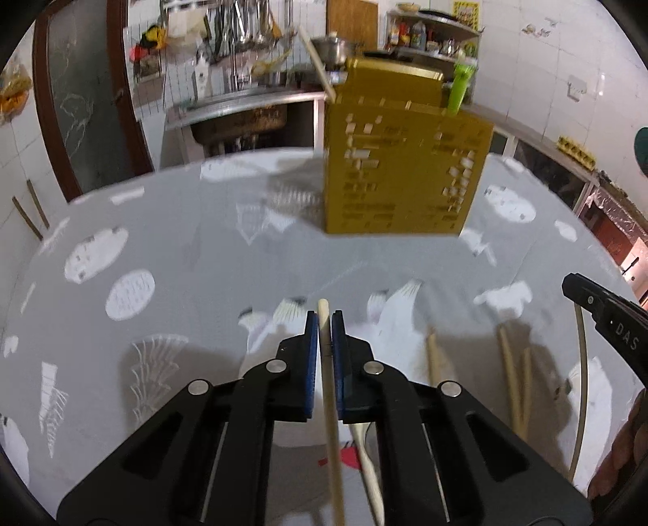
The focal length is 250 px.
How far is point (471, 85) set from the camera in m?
1.379

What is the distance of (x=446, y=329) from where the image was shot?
0.170 metres

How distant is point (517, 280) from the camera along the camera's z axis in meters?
0.202

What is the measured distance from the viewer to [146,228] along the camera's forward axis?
9.84 inches

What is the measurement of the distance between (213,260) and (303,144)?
1065mm

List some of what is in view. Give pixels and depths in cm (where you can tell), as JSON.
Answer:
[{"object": "sink counter", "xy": [243, 105], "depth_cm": 76.7}, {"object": "yellow slotted utensil holder", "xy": [401, 178], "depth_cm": 20.4}, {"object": "spoon", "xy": [368, 467], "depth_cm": 10.3}, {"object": "pale wooden chopstick", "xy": [330, 400]}, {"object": "green-handled fork", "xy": [459, 89], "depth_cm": 19.2}, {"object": "brown door", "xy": [81, 101]}]

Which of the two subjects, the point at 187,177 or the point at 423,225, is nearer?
the point at 423,225

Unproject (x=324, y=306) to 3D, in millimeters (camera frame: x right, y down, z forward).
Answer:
(0, 25, 125)

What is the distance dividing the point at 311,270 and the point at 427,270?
0.341ft

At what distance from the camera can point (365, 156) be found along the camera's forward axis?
19.0 cm

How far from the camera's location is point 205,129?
2.770 feet

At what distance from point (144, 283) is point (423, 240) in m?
0.280

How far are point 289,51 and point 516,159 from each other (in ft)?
4.792

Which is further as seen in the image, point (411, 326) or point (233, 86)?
point (233, 86)

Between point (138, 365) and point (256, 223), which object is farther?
point (256, 223)

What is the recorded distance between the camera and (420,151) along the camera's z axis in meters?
0.186

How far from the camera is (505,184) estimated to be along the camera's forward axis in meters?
0.348

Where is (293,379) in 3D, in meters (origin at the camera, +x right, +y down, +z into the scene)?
(-0.009, 0.037, 0.069)
